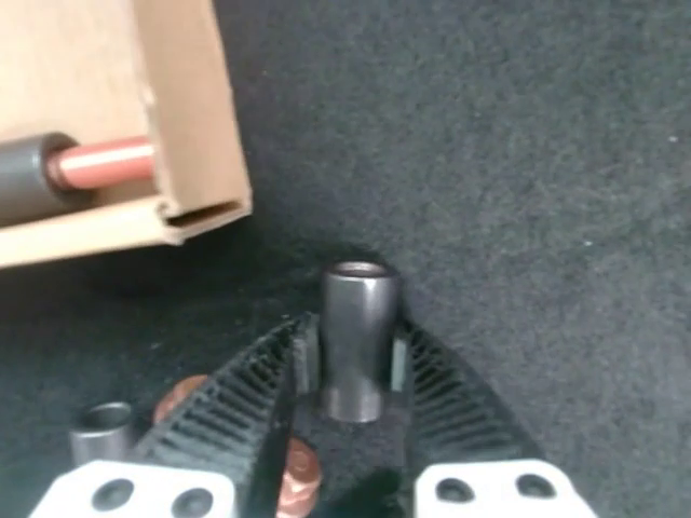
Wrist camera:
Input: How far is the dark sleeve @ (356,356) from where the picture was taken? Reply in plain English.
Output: The depth at the dark sleeve @ (356,356) is 11.6 centimetres.
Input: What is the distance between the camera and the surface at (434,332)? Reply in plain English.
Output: The depth of the surface at (434,332) is 12.5 centimetres.
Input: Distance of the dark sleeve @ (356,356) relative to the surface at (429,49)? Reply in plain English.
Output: The vector from the surface at (429,49) to the dark sleeve @ (356,356) has a length of 7.3 centimetres.
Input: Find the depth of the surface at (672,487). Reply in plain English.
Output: The depth of the surface at (672,487) is 12.2 centimetres.
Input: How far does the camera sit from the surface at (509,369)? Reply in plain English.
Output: In this image, the depth of the surface at (509,369) is roughly 12.3 centimetres.
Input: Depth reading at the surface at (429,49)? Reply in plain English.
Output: In camera coordinates, the surface at (429,49) has a depth of 11.2 centimetres.
